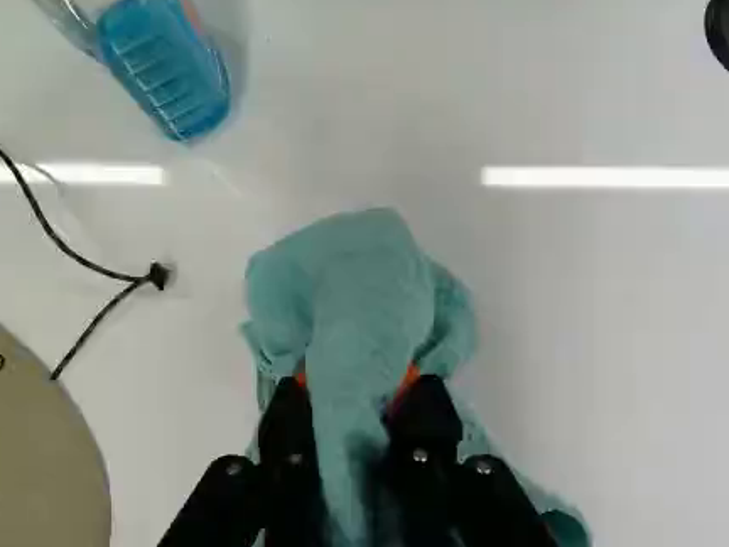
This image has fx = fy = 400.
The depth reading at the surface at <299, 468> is 118 mm.
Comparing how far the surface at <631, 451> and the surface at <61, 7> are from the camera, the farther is the surface at <631, 451>.
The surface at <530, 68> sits 312 mm from the camera.
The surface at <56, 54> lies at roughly 303 mm from the camera.
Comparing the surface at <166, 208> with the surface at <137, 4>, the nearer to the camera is the surface at <137, 4>.
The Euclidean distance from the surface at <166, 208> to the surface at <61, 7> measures 134 mm.
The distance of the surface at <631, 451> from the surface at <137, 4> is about 396 mm.
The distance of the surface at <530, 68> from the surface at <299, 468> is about 321 mm.
